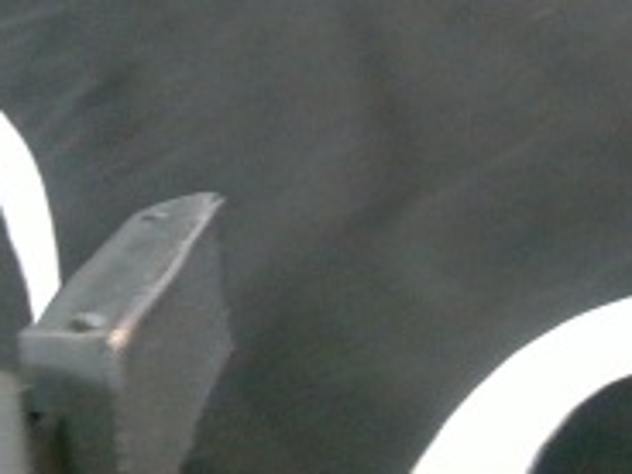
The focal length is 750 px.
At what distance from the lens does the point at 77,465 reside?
0.240 ft

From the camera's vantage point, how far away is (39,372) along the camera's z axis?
72mm

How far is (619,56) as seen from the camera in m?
0.17

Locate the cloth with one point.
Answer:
(348, 73)

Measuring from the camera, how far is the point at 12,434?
0.07 metres

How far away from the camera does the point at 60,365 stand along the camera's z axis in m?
0.07
